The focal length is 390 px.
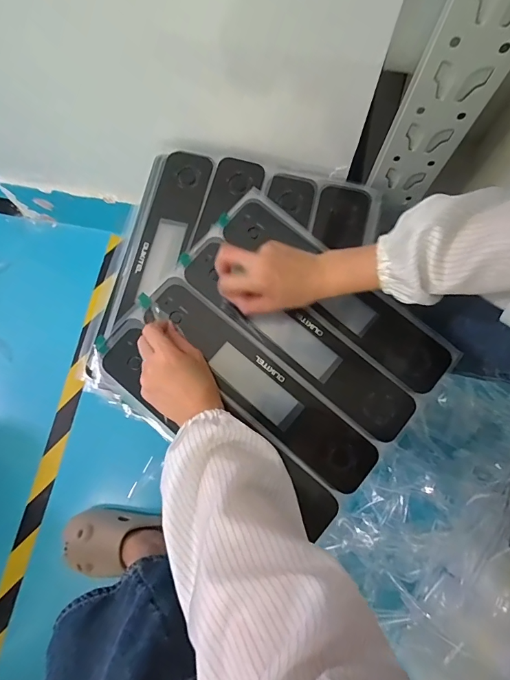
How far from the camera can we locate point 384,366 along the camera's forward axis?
460 mm

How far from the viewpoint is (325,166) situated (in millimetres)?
543

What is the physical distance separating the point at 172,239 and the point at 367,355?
284 mm

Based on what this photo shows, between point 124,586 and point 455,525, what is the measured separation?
0.50 metres

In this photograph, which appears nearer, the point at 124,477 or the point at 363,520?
the point at 363,520

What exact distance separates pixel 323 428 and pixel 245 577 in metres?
0.20

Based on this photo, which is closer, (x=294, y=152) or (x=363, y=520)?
(x=294, y=152)

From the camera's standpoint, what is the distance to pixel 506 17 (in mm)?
316

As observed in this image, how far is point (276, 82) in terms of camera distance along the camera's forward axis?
17.37 inches

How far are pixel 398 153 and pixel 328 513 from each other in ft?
1.39

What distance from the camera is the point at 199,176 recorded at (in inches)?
20.81

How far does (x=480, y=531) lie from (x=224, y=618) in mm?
470

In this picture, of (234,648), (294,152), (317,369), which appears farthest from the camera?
(294,152)

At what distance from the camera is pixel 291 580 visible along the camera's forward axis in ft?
0.86

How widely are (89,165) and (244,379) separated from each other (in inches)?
19.97

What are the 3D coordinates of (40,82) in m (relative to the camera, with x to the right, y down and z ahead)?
(-0.323, -0.389, 0.599)

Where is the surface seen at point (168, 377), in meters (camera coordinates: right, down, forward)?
(-0.087, 0.037, 0.396)

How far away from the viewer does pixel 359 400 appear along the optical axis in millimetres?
453

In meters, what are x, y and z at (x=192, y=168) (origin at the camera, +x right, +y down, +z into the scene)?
(-0.083, -0.230, 0.531)

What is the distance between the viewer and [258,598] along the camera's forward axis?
26.0 cm

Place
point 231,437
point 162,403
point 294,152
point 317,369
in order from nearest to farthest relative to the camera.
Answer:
point 231,437, point 162,403, point 317,369, point 294,152

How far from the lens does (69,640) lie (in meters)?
0.48

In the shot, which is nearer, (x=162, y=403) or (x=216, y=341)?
(x=162, y=403)
